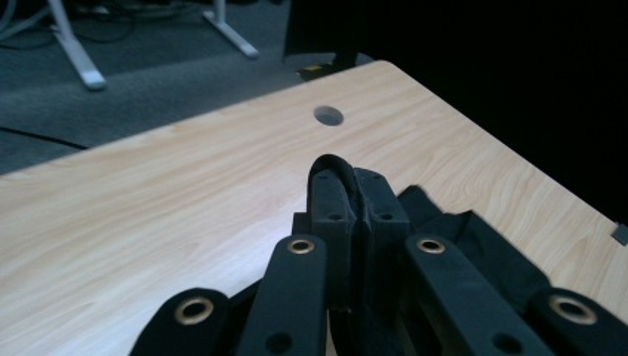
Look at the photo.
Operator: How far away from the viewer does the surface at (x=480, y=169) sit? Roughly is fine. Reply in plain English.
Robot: Around 51 cm.
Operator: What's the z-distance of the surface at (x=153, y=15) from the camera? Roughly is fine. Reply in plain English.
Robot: 175 cm or so.
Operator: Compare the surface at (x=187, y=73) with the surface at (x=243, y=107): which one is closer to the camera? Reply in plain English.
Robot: It looks like the surface at (x=243, y=107) is nearer.
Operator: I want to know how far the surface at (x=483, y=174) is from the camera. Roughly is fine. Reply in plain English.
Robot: Its depth is about 50 cm.
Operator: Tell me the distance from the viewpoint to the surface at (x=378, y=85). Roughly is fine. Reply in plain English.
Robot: The camera is 60 cm from the surface at (x=378, y=85).
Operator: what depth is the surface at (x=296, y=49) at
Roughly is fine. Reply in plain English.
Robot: Estimated at 150 cm.
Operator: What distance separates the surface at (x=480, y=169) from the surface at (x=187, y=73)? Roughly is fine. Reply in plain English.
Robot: 138 cm
